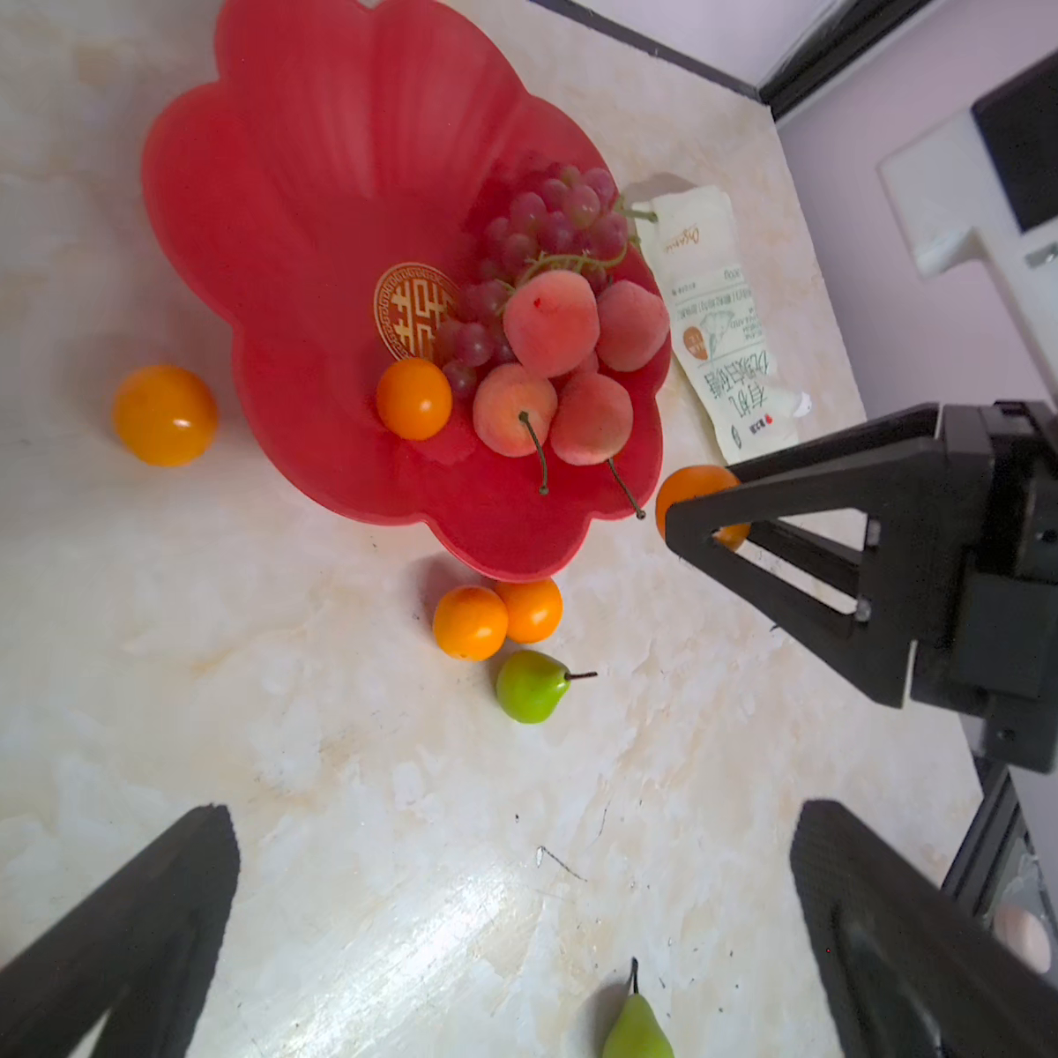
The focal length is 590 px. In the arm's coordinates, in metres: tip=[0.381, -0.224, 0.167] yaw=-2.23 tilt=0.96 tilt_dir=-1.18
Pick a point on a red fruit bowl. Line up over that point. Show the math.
Red fruit bowl: pixel (333, 167)
Spot straight below the gripper: (254, 774)
Error right in the picture ≈ -0.001 m
Error up in the picture ≈ 0.245 m
Picture right, in the arm's axes = (cos(yaw), sin(yaw)) = (cos(-2.23), sin(-2.23)) = (-0.612, -0.790)
Picture up, in the arm's axes = (-sin(yaw), cos(yaw)) = (0.790, -0.612)
Move = error right * picture right + error up * picture up = -0.001 * (-0.612, -0.790) + 0.245 * (0.790, -0.612) = (0.194, -0.149) m
Goal = tip + move = (0.381, -0.224) + (0.194, -0.149) = (0.575, -0.373) m
Distance to move = sqrt(0.194^2 + (-0.149)^2) = 0.245 m
Already lined up (within 0.02 m)? 0.245 >= 0.02, so no
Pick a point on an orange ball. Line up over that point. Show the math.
Orange ball: pixel (468, 626)
Spot straight below the gripper: (254, 774)
Error right in the picture ≈ 0.072 m
Error up in the picture ≈ 0.052 m
Picture right, in the arm's axes = (cos(yaw), sin(yaw)) = (cos(-2.23), sin(-2.23)) = (-0.612, -0.790)
Picture up, in the arm's axes = (-sin(yaw), cos(yaw)) = (0.790, -0.612)
Move = error right * picture right + error up * picture up = 0.072 * (-0.612, -0.790) + 0.052 * (0.790, -0.612) = (-0.003, -0.089) m
Goal = tip + move = (0.381, -0.224) + (-0.003, -0.089) = (0.378, -0.313) m
Distance to move = sqrt((-0.003)^2 + (-0.089)^2) = 0.089 m
Already lined up (within 0.02 m)? 0.089 >= 0.02, so no
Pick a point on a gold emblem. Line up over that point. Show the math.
Gold emblem: pixel (415, 295)
Spot straight below the gripper: (254, 774)
Error right in the picture ≈ 0.048 m
Error up in the picture ≈ 0.206 m
Picture right, in the arm's axes = (cos(yaw), sin(yaw)) = (cos(-2.23), sin(-2.23)) = (-0.612, -0.790)
Picture up, in the arm's axes = (-sin(yaw), cos(yaw)) = (0.790, -0.612)
Move = error right * picture right + error up * picture up = 0.048 * (-0.612, -0.790) + 0.206 * (0.790, -0.612) = (0.133, -0.164) m
Goal = tip + move = (0.381, -0.224) + (0.133, -0.164) = (0.514, -0.388) m
Distance to move = sqrt(0.133^2 + (-0.164)^2) = 0.211 m
Already lined up (within 0.02 m)? 0.211 >= 0.02, so no
